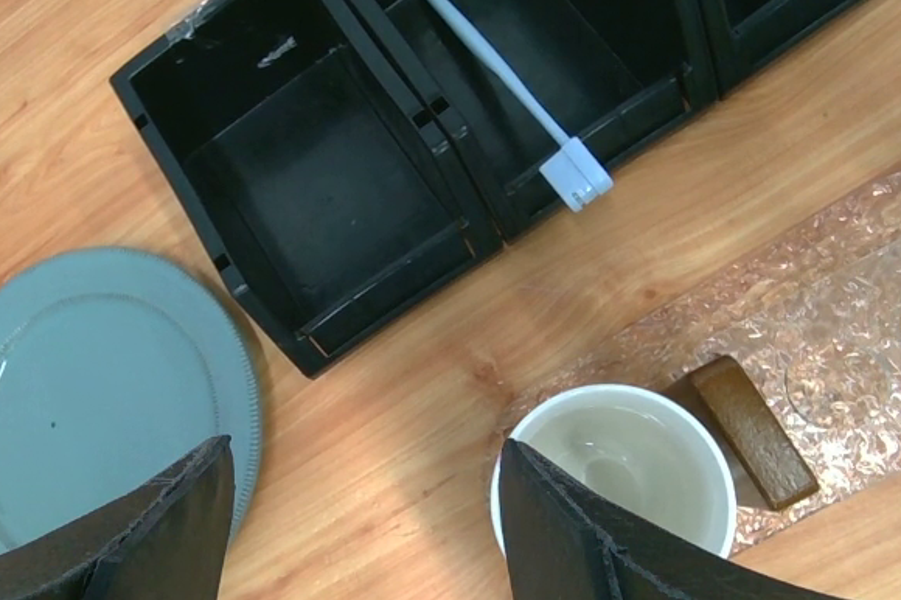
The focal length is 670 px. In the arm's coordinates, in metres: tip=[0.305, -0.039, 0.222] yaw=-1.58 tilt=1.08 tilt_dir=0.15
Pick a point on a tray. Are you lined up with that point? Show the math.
Tray: at (881, 320)
Where the gripper would land if it went straight down: (477, 473)
Gap right in the image ≈ 0.191 m
Gap up in the image ≈ 0.071 m
Image right, in the arm's axes = (cos(yaw), sin(yaw)) = (cos(-1.58), sin(-1.58)) = (-0.009, -1.000)
Image up, in the arm's axes = (-sin(yaw), cos(yaw)) = (1.000, -0.009)
Move = gap right × image right + gap up × image up = 0.191 × (-0.009, -1.000) + 0.071 × (1.000, -0.009) = (0.069, -0.192) m
New position = tip + move = (0.305, -0.039) + (0.069, -0.192) = (0.374, -0.231) m
Length of the move = √(0.069² + (-0.192)²) = 0.204 m
Lined up (within 0.02 m)? 0.204 ≥ 0.02, so no
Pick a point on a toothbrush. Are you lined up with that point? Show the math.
Toothbrush: at (541, 115)
Where the gripper would land if it went straight down: (477, 473)
Gap right in the image ≈ 0.039 m
Gap up in the image ≈ 0.167 m
Image right, in the arm's axes = (cos(yaw), sin(yaw)) = (cos(-1.58), sin(-1.58)) = (-0.009, -1.000)
Image up, in the arm's axes = (-sin(yaw), cos(yaw)) = (1.000, -0.009)
Move = gap right × image right + gap up × image up = 0.039 × (-0.009, -1.000) + 0.167 × (1.000, -0.009) = (0.167, -0.041) m
New position = tip + move = (0.305, -0.039) + (0.167, -0.041) = (0.472, -0.080) m
Length of the move = √(0.167² + (-0.041)²) = 0.172 m
Lined up (within 0.02 m)? 0.172 ≥ 0.02, so no
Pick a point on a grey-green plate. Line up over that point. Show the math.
Grey-green plate: at (89, 398)
Where the gripper would land if it went straight down: (477, 473)
Gap right in the image ≈ -0.229 m
Gap up in the image ≈ 0.043 m
Image right, in the arm's axes = (cos(yaw), sin(yaw)) = (cos(-1.58), sin(-1.58)) = (-0.009, -1.000)
Image up, in the arm's axes = (-sin(yaw), cos(yaw)) = (1.000, -0.009)
Move = gap right × image right + gap up × image up = -0.229 × (-0.009, -1.000) + 0.043 × (1.000, -0.009) = (0.045, 0.229) m
New position = tip + move = (0.305, -0.039) + (0.045, 0.229) = (0.350, 0.190) m
Length of the move = √(0.045² + 0.229²) = 0.233 m
Lined up to begin with (within 0.02 m)? 0.233 ≥ 0.02, so no
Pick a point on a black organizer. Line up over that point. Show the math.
Black organizer: at (322, 196)
Where the gripper would land if it went straight down: (477, 473)
Gap right in the image ≈ -0.085 m
Gap up in the image ≈ 0.157 m
Image right, in the arm's axes = (cos(yaw), sin(yaw)) = (cos(-1.58), sin(-1.58)) = (-0.009, -1.000)
Image up, in the arm's axes = (-sin(yaw), cos(yaw)) = (1.000, -0.009)
Move = gap right × image right + gap up × image up = -0.085 × (-0.009, -1.000) + 0.157 × (1.000, -0.009) = (0.158, 0.084) m
New position = tip + move = (0.305, -0.039) + (0.158, 0.084) = (0.463, 0.045) m
Length of the move = √(0.158² + 0.084²) = 0.179 m
Lined up to begin with (within 0.02 m)? 0.179 ≥ 0.02, so no
